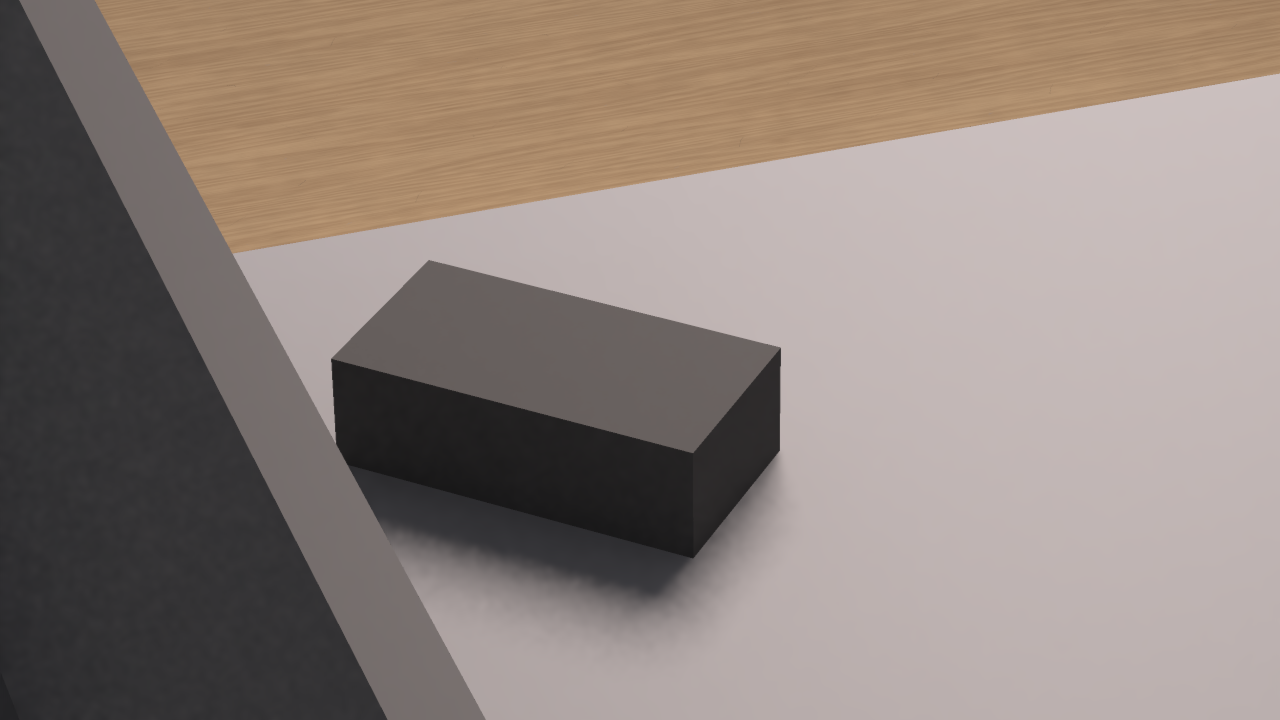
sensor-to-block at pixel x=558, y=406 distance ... 74.8 cm
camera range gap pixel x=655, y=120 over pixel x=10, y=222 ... 215.7 cm
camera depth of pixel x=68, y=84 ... 54.4 cm
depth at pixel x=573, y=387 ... 75.3 cm
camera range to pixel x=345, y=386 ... 76.3 cm
